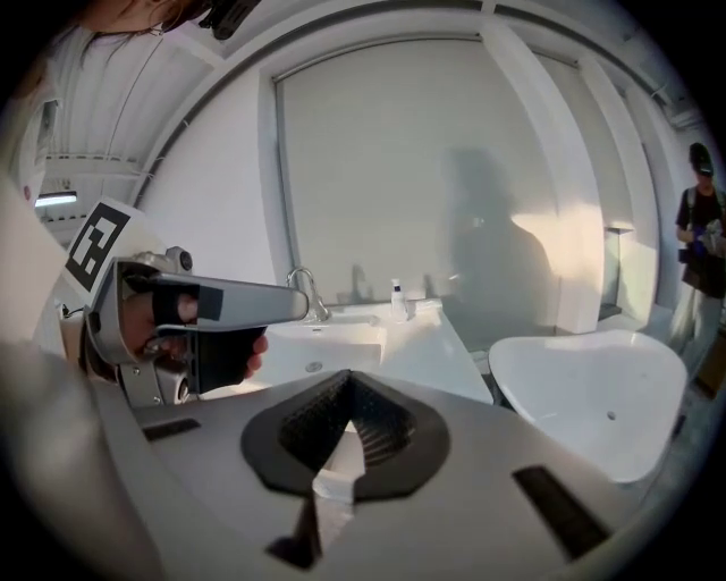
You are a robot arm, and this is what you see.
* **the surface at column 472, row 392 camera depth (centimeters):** 22.7
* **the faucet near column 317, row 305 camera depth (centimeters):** 69.7
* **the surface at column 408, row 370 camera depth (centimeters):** 35.3
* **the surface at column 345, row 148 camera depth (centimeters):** 73.0
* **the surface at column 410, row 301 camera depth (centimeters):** 67.2
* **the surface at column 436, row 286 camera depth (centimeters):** 76.4
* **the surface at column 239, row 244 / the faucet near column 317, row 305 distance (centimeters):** 60.2
